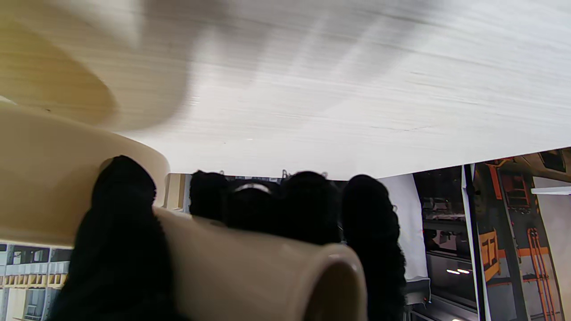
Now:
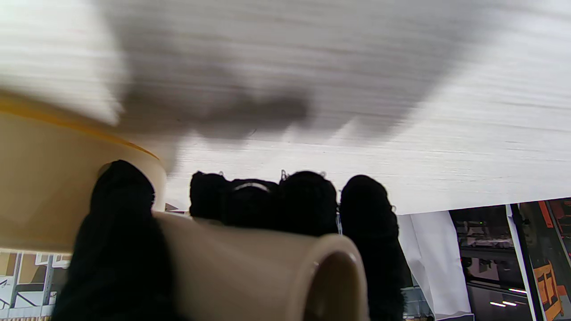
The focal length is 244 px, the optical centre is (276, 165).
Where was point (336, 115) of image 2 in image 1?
[244, 28]
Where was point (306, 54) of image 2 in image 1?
out of view
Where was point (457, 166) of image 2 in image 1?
[383, 108]
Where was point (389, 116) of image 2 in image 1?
[293, 32]
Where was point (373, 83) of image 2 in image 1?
out of view
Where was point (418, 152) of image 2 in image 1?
[340, 85]
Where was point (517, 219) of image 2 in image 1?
[470, 190]
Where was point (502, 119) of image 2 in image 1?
[393, 42]
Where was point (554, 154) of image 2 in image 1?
[459, 94]
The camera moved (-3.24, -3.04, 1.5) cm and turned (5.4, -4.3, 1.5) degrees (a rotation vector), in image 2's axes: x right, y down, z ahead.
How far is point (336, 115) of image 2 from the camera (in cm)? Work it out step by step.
In image 1: (244, 28)
Lens distortion: small
Without the rotation = (244, 28) rotated by (-5.4, 4.3, -1.5) degrees = (260, 58)
Parallax in x = 260 - 336 = -76 px
Pixels from centre = 260 - 276 = -16 px
Depth = (focal length * move right - pixels from centre * move ahead) / parallax = (244 * (-3.24) - (-16) * 1.5) / (-76) = (-790.56 - (-24)) / (-76) = -766.56 / (-76) = 10.1 cm
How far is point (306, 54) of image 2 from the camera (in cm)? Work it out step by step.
In image 1: out of view, so can't triangulate
Depth by eye: about 6.7 cm
